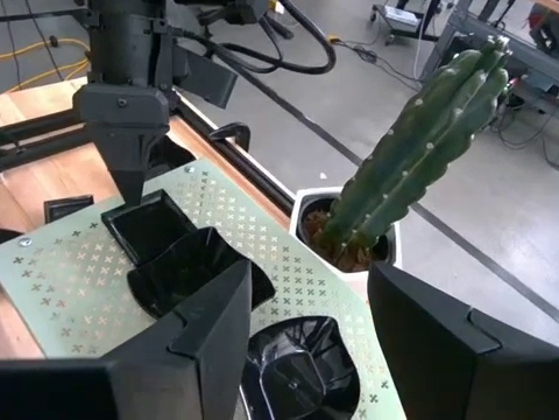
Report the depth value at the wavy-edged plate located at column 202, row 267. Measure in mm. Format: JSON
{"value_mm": 323}
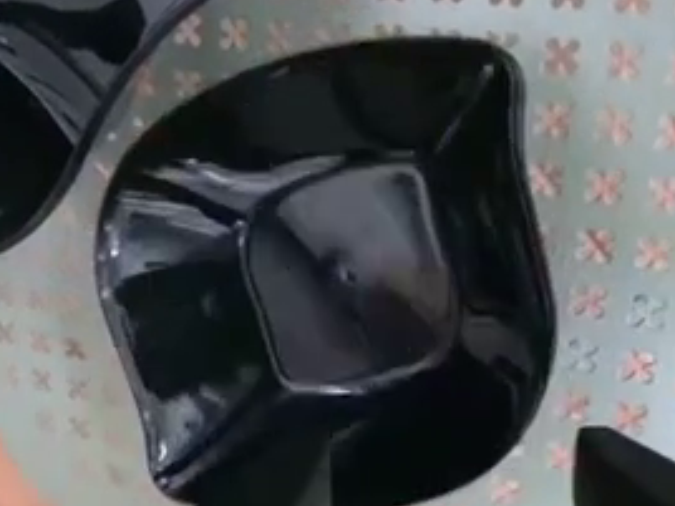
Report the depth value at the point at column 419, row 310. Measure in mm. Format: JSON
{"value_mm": 145}
